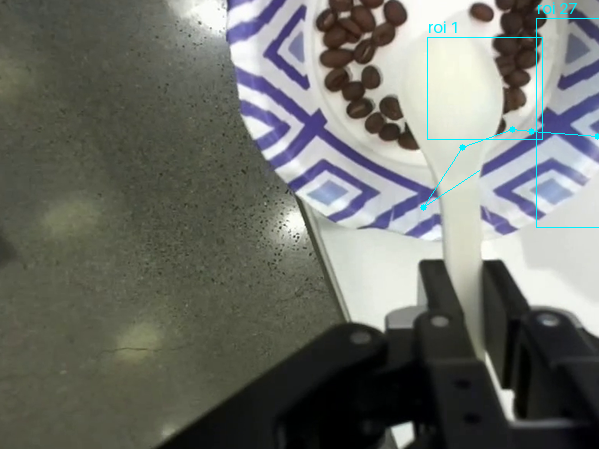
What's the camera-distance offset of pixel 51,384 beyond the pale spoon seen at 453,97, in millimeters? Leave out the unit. 1272
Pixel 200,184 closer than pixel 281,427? nope
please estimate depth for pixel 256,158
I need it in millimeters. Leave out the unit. 1166
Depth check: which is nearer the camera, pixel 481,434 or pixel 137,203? pixel 481,434
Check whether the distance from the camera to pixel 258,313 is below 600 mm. nope
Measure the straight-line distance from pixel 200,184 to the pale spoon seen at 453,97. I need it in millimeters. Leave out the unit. 1059
